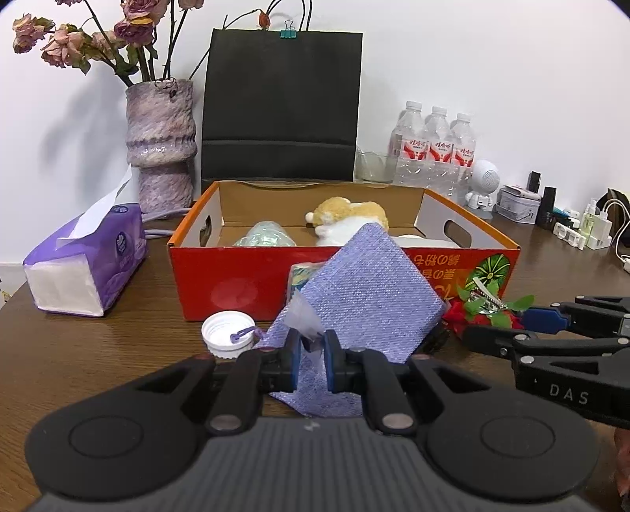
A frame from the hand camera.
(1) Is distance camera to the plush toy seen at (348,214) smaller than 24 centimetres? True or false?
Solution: False
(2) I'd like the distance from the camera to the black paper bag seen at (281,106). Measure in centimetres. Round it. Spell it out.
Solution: Forty-three centimetres
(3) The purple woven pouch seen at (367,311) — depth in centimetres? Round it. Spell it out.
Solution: Twenty-one centimetres
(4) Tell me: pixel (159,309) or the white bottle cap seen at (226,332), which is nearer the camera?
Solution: The white bottle cap seen at (226,332)
